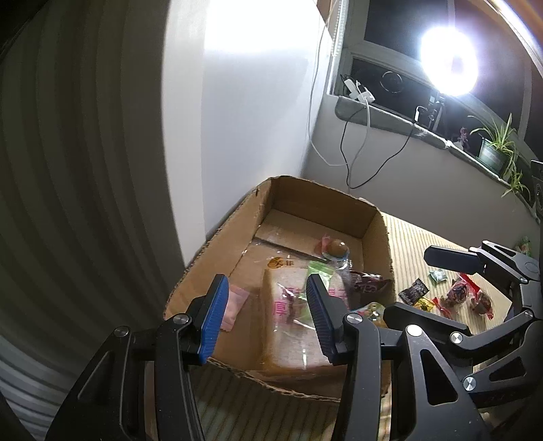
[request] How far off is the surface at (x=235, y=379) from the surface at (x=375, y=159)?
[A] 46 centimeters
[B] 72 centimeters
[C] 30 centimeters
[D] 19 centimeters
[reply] B
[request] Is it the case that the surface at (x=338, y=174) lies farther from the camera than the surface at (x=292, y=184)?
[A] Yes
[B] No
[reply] A
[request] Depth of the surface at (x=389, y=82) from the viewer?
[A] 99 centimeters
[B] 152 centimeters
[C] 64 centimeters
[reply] A
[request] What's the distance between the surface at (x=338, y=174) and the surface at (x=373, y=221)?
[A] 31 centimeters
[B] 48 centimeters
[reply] B
